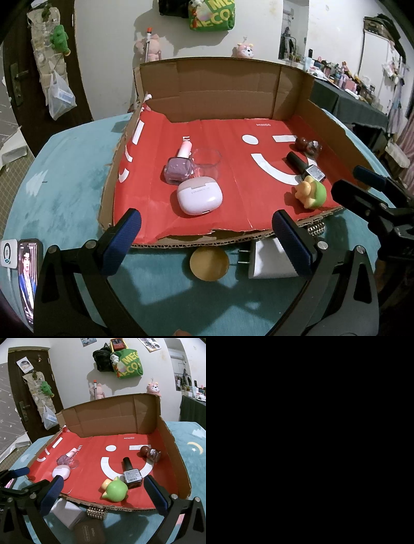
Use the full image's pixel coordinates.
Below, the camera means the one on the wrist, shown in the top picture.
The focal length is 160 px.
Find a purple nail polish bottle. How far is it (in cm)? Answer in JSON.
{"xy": [180, 168], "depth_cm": 20.8}
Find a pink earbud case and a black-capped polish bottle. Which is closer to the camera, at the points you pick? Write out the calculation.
Pink earbud case: at (199, 196), depth ≈ 17.2 cm
Black-capped polish bottle: at (305, 167), depth ≈ 21.7 cm
Comparison: 17.2 < 21.7
Closer to the camera: pink earbud case
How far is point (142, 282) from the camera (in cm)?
12.3
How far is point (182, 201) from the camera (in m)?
0.172
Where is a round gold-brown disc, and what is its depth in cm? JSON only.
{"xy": [210, 263], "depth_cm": 13.0}
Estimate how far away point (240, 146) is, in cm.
27.3
